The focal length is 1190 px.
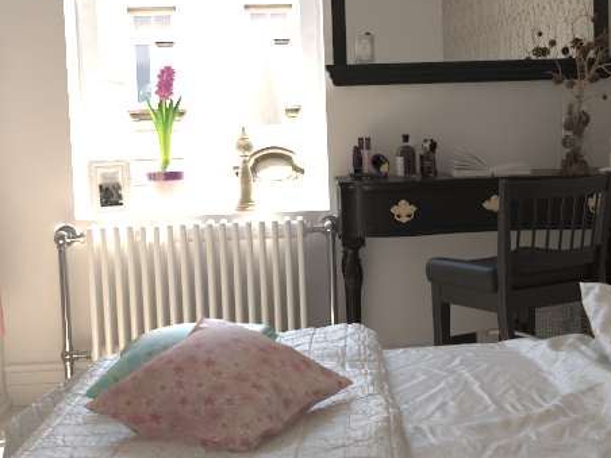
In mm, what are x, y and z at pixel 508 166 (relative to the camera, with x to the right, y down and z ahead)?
(737, -226, 4279)

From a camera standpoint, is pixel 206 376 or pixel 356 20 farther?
pixel 356 20

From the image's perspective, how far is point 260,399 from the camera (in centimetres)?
213

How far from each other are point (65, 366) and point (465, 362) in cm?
211

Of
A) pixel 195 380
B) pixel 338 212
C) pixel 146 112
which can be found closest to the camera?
pixel 195 380

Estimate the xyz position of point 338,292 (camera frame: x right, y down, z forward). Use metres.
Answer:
(0.13, 0.24, 4.58)

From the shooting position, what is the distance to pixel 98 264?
14.7ft

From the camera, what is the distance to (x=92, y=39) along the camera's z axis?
4.71 metres

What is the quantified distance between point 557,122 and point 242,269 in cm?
133

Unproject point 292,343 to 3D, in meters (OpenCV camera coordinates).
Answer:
(-0.03, 0.27, 2.82)

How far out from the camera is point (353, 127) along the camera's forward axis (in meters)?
4.52

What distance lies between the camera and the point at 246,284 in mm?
4572

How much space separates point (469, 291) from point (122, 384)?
67.1 inches

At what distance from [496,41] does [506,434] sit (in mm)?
2579

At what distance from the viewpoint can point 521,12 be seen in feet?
14.7

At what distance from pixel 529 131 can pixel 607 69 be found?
0.38 meters

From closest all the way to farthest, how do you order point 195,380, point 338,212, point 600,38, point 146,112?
1. point 195,380
2. point 600,38
3. point 338,212
4. point 146,112

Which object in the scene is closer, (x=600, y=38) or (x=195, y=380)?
(x=195, y=380)

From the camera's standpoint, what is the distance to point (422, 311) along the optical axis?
4596mm

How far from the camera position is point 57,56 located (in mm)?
4472

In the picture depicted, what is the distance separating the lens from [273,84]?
14.8ft

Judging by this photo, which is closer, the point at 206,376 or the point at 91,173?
the point at 206,376

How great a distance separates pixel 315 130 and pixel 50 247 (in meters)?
1.11
